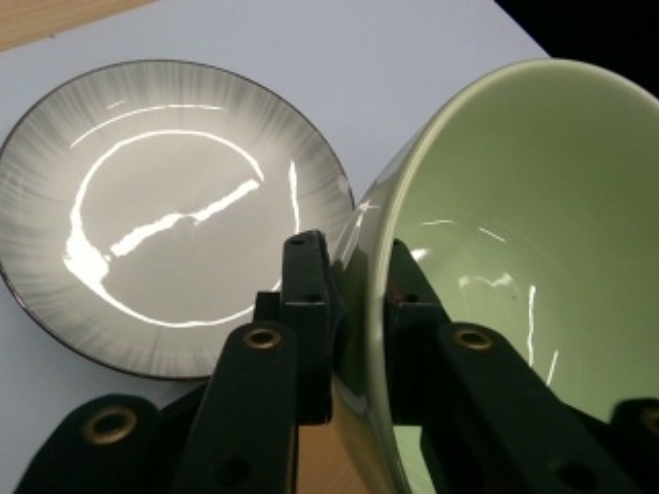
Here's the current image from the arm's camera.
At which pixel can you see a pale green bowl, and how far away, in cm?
column 569, row 235, 19.4 cm
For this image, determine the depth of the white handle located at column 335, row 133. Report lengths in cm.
can't see any white handle
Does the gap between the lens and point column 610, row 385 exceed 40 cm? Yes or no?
no
